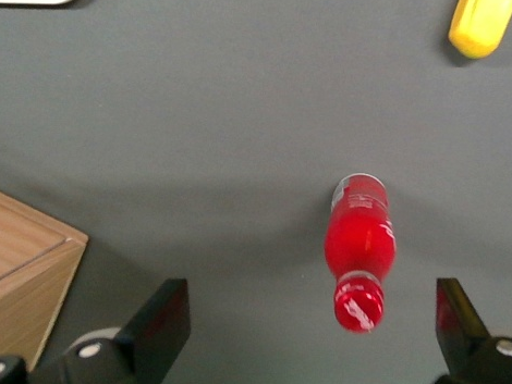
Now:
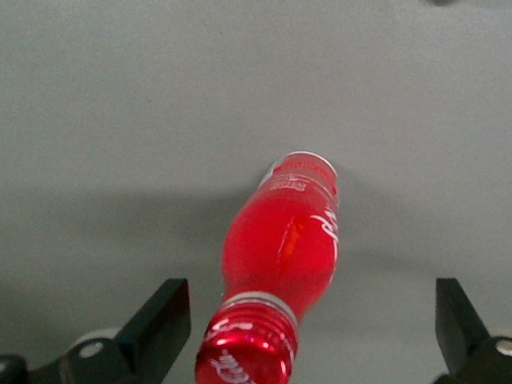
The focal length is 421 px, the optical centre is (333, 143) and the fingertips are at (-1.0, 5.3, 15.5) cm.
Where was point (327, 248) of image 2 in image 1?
[390, 244]
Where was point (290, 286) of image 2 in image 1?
[374, 267]
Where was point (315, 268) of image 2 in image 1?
[385, 256]
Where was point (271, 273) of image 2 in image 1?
[364, 260]
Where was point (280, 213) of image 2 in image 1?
[361, 224]
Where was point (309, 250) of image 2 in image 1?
[381, 245]
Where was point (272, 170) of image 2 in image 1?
[343, 189]
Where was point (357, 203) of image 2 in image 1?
[401, 209]
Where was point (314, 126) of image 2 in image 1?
[368, 155]
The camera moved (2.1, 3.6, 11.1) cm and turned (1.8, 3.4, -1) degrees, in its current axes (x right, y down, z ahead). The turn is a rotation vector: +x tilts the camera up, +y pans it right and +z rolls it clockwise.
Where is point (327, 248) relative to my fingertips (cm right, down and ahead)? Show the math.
Match in image 1: (390, 244)
Lens distortion: small
With the camera's turn undone = (390, 244) rotated by (-1.8, -3.4, 1) degrees = (363, 258)
Disparity in x = 363 - 327 = 36 px
Pixels from centre = 363 - 333 = 30 px
Depth = (focal length * move right - pixels from centre * move ahead) / disparity = (421 * 2.1 - 30 * 11.1) / 36 = (884.1 - 333) / 36 = 551.1 / 36 = 15.3 cm
Right of the camera = (x - centre x) * depth / focal length = (327 - 333) * 15.3 / 421 = -0.2 cm
Down from the camera = (y - centre y) * depth / focal length = (248 - 143) * 15.3 / 421 = 3.8 cm
From the fingertips = (right, down, depth) - fingertips = (-0.2, 3.8, 15.3) - (-1.0, 5.3, 15.5) = (0.8, -1.5, -0.2) cm
Between the fingers? maybe
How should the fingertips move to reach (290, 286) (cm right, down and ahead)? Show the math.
Match in image 1: (374, 267)
Lens distortion: small
With the camera's turn undone = (374, 267) rotated by (-1.8, -3.4, 1) degrees = (347, 281)
Disparity in x = 347 - 290 = 57 px
Pixels from centre = 347 - 333 = 14 px
Depth = (focal length * move right - pixels from centre * move ahead) / disparity = (421 * 2.1 - 14 * 11.1) / 57 = (884.1 - 155.4) / 57 = 728.7 / 57 = 12.8 cm
Right of the camera = (x - centre x) * depth / focal length = (290 - 333) * 12.8 / 421 = -1.3 cm
Down from the camera = (y - centre y) * depth / focal length = (286 - 143) * 12.8 / 421 = 4.3 cm
From the fingertips = (right, down, depth) - fingertips = (-1.3, 4.3, 12.8) - (-1.0, 5.3, 15.5) = (-0.3, -1.0, -2.7) cm
Between the fingers? maybe
